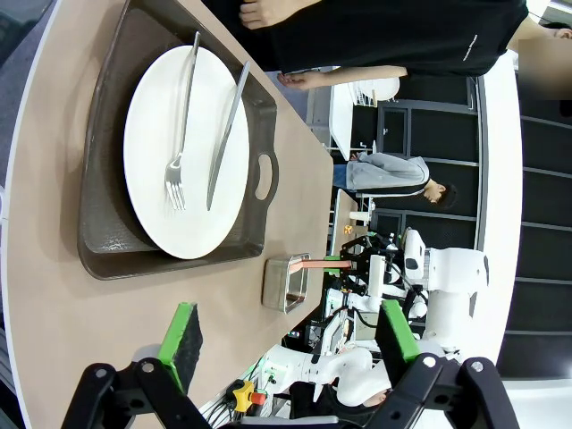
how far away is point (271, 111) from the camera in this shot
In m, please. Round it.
Around 0.57 m
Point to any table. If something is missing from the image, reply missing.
(54, 295)
